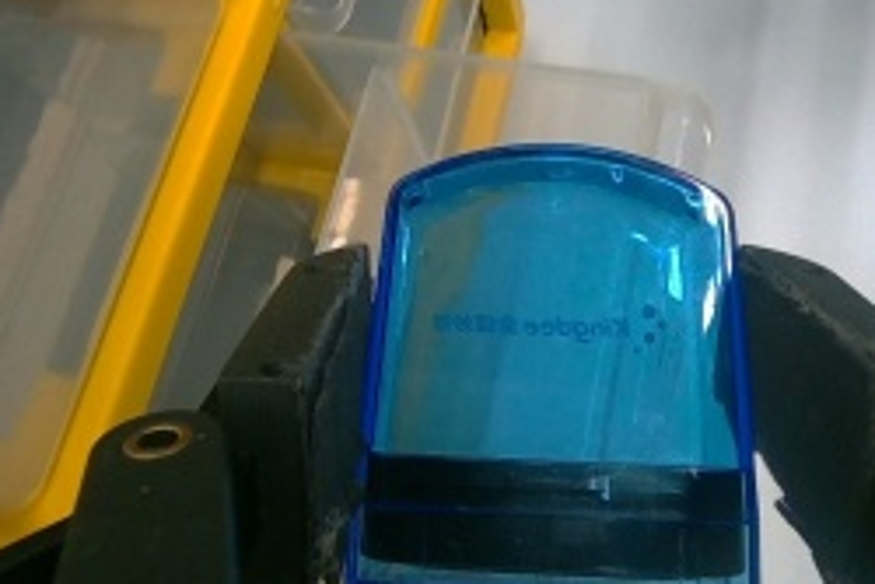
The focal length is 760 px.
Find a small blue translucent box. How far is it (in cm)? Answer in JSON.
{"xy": [561, 463], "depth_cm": 8.1}
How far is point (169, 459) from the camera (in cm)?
6.4
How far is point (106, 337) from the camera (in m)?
0.148
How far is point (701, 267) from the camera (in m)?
0.091
